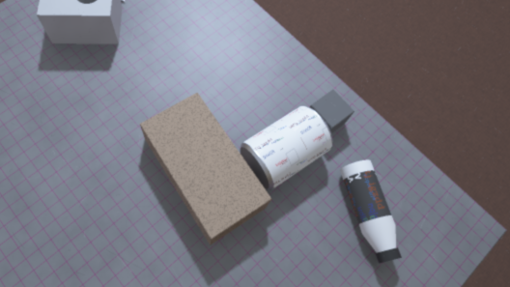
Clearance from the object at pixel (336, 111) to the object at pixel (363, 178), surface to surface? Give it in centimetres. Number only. 5.4
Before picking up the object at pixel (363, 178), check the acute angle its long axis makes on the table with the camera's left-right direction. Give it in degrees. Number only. 75
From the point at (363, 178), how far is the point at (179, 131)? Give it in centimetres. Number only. 25.6
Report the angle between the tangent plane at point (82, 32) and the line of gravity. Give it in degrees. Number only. 0
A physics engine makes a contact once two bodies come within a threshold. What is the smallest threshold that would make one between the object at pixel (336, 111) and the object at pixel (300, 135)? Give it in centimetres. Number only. 1.2
